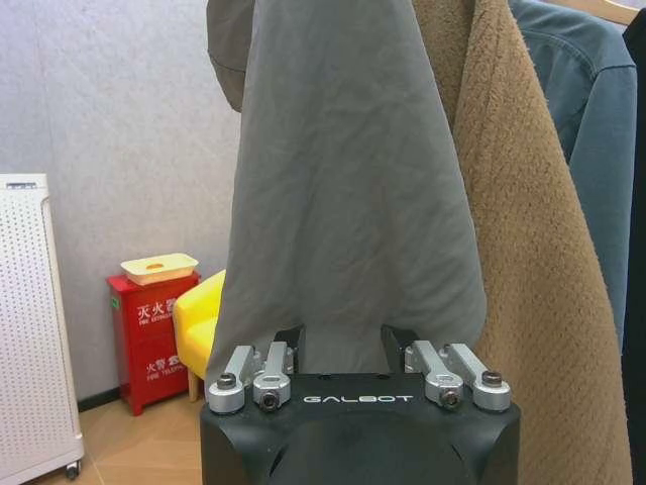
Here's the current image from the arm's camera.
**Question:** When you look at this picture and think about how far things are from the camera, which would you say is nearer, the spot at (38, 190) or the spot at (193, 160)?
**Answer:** the spot at (38, 190)

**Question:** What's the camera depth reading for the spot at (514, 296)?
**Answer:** approx. 215 millimetres

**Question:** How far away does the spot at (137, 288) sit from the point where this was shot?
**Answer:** approx. 1602 millimetres

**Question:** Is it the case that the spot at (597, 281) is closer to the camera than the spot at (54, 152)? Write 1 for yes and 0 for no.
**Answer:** 1

